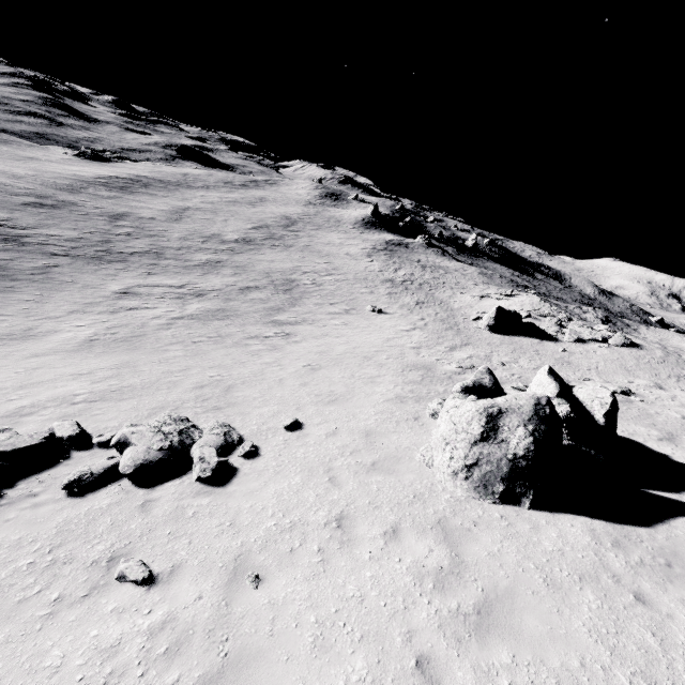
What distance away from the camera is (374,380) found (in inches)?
625

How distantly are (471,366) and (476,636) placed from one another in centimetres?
1573

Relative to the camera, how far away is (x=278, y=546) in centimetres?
658

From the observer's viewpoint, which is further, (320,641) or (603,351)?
(603,351)

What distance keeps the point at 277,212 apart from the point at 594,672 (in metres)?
78.3

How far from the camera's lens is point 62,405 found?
37.1 feet

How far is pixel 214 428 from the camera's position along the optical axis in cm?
1031

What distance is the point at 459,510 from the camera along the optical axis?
7.86 meters

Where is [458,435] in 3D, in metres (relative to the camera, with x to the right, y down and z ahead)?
(3.08, 2.46, 9.09)

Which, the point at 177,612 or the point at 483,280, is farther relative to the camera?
the point at 483,280

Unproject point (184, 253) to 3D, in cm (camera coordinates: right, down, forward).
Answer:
(-1763, -998, 3825)

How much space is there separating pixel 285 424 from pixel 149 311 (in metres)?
17.0

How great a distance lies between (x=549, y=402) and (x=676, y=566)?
3.83m

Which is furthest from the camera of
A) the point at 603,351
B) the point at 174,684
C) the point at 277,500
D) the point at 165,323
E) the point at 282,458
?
the point at 603,351

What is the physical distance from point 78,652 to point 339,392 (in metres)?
10.4

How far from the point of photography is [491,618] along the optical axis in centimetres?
543

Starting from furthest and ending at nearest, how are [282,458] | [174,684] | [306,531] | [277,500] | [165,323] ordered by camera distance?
[165,323] → [282,458] → [277,500] → [306,531] → [174,684]

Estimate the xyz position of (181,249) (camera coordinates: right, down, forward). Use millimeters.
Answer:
(-18327, -10534, 38969)

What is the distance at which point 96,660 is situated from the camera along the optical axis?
458 centimetres

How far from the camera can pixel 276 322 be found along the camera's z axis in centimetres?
2473

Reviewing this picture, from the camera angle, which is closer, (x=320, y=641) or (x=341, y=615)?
(x=320, y=641)

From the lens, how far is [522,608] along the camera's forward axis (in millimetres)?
5605

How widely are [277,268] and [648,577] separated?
39.6 meters
